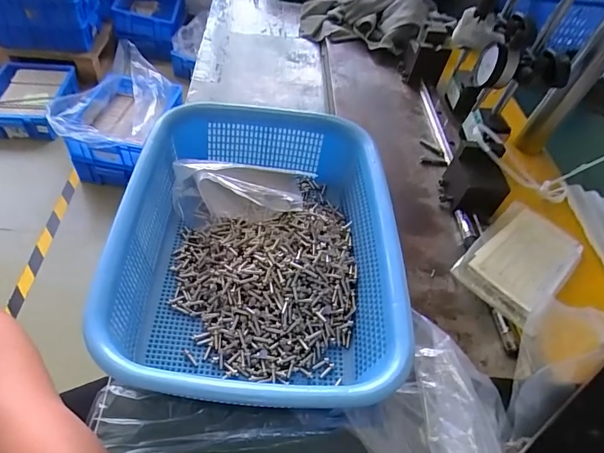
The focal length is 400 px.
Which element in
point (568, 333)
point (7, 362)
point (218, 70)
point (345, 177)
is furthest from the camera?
point (218, 70)

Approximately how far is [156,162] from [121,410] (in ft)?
0.69

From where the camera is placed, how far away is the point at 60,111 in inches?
53.30

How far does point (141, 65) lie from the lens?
148.1 centimetres

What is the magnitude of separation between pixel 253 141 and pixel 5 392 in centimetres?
30.7

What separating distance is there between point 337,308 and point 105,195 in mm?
1350

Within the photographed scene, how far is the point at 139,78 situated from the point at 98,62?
630 millimetres

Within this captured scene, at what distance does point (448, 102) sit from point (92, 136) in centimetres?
113.1

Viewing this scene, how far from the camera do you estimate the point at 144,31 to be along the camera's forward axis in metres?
2.02

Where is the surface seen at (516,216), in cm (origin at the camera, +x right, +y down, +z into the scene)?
(19.9, -0.7, 41.1)

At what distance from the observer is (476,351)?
32.5 centimetres

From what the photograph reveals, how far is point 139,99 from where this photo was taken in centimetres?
145.9

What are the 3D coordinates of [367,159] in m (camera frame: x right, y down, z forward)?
(0.057, -0.058, 0.381)

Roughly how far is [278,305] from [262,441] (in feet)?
0.32

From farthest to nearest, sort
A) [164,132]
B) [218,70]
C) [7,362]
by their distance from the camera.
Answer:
[218,70]
[164,132]
[7,362]

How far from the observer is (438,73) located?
22.26 inches

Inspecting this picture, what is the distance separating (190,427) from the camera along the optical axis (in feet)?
0.85

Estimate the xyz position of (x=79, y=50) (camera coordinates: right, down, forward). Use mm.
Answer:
(-1047, -821, 1859)

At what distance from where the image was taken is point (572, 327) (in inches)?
12.96

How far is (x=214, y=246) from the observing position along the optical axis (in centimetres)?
34.5

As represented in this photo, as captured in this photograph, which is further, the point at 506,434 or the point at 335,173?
the point at 335,173

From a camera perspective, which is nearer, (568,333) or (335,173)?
(568,333)
